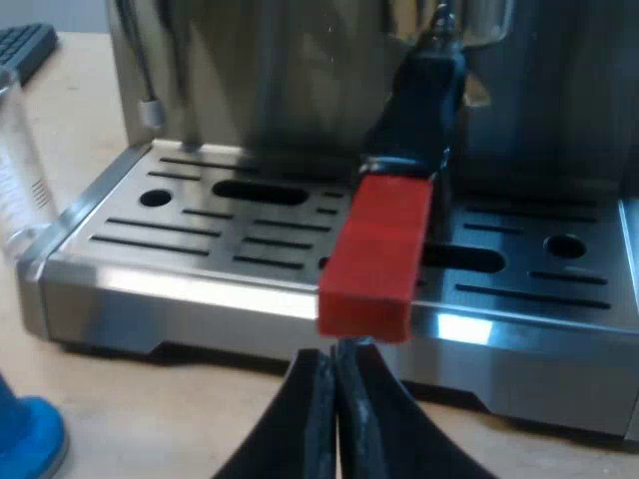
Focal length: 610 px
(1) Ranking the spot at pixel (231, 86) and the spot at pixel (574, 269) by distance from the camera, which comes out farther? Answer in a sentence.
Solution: That would be the spot at pixel (231, 86).
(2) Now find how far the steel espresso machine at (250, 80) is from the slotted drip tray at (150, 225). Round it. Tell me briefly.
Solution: Best guess: 10 centimetres.
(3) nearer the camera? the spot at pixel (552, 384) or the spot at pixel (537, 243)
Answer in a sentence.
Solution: That would be the spot at pixel (552, 384).
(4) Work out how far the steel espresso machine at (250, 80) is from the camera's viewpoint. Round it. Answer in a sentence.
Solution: I'd estimate 35 centimetres.
